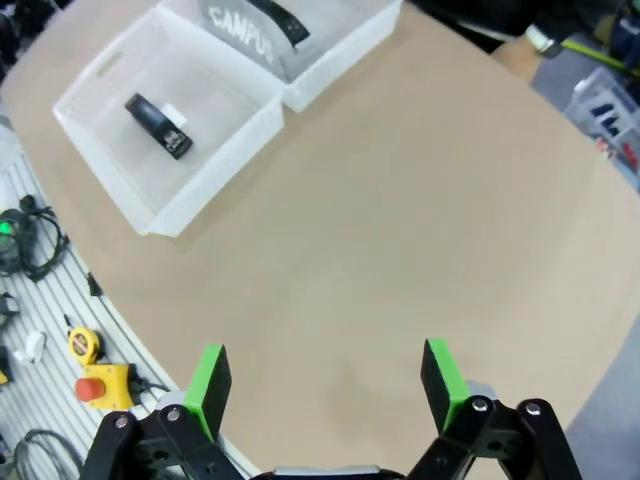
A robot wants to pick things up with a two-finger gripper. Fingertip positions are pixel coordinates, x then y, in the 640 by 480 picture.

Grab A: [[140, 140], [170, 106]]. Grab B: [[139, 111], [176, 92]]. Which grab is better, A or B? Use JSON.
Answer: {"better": "A", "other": "finger_hits_object"}

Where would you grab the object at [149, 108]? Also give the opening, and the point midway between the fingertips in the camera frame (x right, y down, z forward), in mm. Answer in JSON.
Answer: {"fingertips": [[148, 143], [175, 114]], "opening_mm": 52, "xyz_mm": [-210, -156, 431]}

